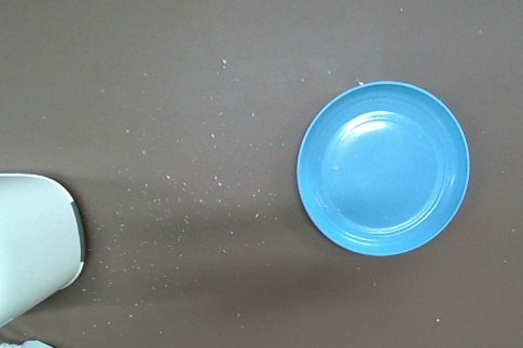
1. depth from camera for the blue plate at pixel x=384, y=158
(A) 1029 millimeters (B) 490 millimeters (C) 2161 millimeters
(B)
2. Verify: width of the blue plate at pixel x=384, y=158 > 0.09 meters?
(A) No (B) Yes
(B)
